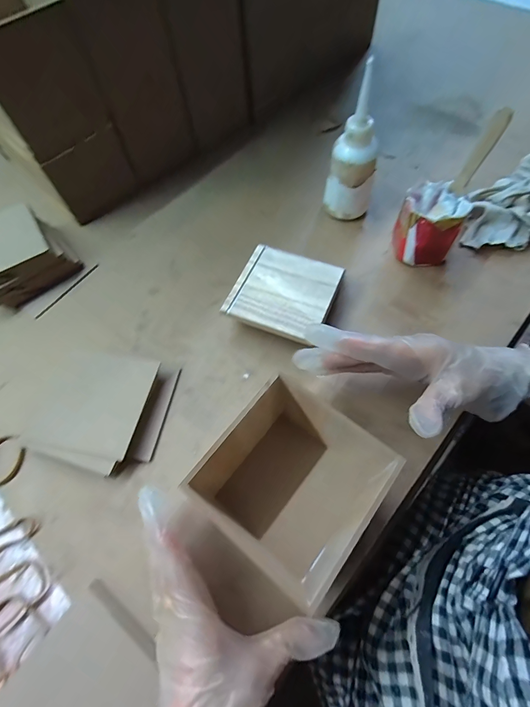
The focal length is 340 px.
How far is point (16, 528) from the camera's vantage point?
0.322m

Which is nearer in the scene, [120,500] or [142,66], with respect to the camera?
[120,500]

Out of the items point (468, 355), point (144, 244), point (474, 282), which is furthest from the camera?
point (144, 244)

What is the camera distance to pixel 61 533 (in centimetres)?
31.8

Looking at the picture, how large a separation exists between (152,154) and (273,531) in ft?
1.770

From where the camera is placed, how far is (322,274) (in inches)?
15.20

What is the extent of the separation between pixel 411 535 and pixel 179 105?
63.0cm

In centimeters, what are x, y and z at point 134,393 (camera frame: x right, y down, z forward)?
(-13.9, 4.3, 36.1)

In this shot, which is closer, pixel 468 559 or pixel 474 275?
pixel 468 559

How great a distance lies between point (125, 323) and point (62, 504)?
0.676 ft

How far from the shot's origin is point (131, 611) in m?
0.286

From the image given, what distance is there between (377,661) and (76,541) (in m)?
0.297

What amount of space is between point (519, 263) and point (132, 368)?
485 millimetres

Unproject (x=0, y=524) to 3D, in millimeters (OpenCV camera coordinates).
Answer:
(-252, 163, 324)

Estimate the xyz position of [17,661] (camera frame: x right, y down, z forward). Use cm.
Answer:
(-20.0, 24.9, 27.4)

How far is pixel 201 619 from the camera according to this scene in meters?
0.223

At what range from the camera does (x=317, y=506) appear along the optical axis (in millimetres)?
311

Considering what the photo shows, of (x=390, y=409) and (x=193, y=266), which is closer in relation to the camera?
(x=390, y=409)

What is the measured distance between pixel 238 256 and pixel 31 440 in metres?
0.315

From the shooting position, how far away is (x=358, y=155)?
0.400 metres

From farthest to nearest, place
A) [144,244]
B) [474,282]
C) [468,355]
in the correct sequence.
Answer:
[144,244] > [474,282] > [468,355]

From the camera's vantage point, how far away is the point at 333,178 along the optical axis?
0.431 m

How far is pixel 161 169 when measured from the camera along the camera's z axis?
20.88 inches
